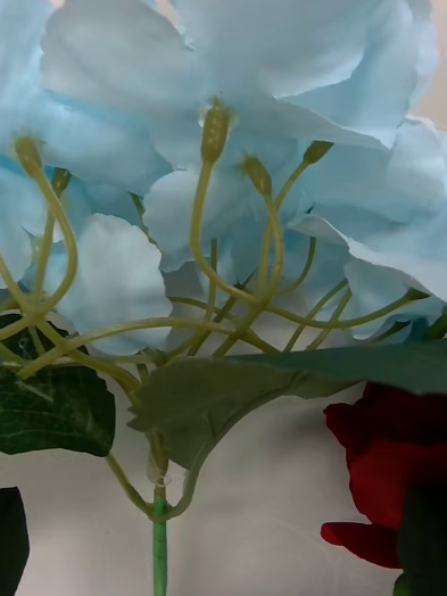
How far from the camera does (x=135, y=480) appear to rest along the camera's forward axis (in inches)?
5.78

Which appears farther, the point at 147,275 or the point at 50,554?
the point at 50,554

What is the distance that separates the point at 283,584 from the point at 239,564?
1.5 centimetres

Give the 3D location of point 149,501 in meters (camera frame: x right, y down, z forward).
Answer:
(-0.024, 0.066, 0.147)

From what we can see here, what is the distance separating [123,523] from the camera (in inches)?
5.74

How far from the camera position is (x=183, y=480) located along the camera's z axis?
0.15m

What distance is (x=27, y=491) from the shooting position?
0.15 meters

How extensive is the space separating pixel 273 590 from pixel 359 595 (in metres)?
0.03

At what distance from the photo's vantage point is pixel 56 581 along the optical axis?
14.5 cm

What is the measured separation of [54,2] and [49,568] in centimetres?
19.3

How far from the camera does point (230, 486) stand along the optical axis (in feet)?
0.48

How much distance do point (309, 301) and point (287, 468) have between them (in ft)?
0.18

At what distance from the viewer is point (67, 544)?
0.15m

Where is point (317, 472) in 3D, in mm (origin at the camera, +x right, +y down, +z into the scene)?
(30, 56, 146)

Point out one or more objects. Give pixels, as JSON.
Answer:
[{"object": "red bloom", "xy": [398, 462]}]

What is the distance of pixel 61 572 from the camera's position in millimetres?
145
